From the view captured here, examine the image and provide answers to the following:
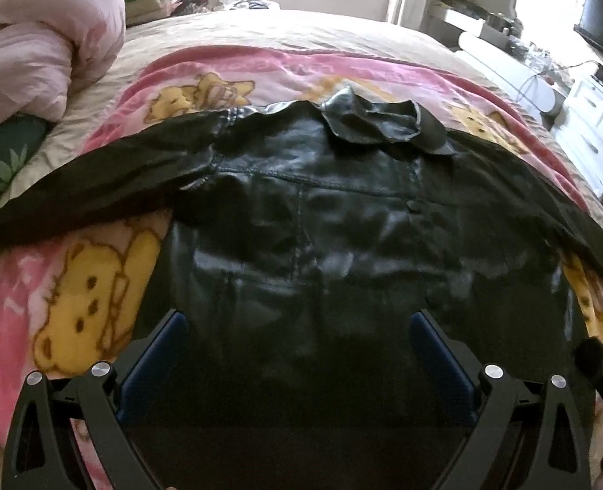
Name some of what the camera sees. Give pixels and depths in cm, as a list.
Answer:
- black leather jacket (341, 231): 24.0 cm
- pink bear-print blanket (76, 293): 18.3 cm

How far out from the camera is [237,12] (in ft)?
3.473

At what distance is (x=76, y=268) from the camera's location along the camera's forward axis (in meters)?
0.199

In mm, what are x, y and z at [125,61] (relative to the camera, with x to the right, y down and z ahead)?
(-576, -598, 596)

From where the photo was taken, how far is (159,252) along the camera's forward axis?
0.712 feet

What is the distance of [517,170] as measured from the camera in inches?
12.32

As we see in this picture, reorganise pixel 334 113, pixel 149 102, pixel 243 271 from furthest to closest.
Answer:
pixel 149 102, pixel 334 113, pixel 243 271

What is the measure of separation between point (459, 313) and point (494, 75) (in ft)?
6.538

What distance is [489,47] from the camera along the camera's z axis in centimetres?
119.5

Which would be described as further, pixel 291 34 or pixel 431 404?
pixel 291 34

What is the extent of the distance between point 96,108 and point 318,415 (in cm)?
67.8

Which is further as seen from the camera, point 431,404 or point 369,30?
point 369,30

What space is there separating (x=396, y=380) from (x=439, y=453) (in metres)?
0.069

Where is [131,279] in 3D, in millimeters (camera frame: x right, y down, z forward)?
(-146, 31, 200)

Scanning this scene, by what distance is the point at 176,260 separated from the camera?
7.83 inches

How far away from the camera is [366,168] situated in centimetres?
29.8

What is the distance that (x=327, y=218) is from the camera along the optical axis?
0.248m

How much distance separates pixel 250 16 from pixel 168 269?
1368 mm
